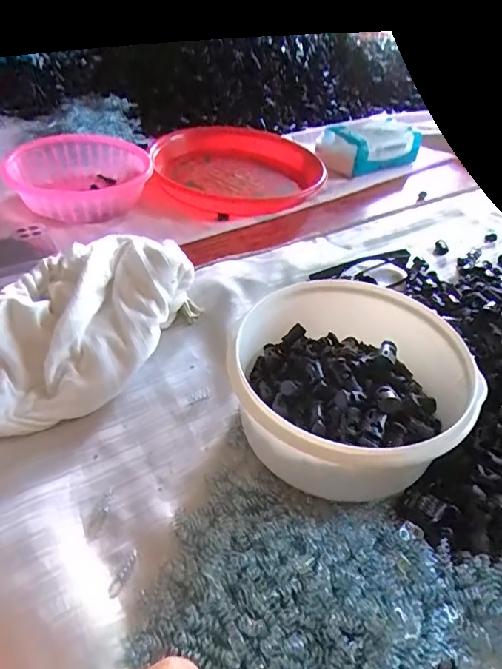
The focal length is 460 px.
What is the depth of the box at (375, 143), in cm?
73.5
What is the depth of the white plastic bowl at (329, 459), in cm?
32.8
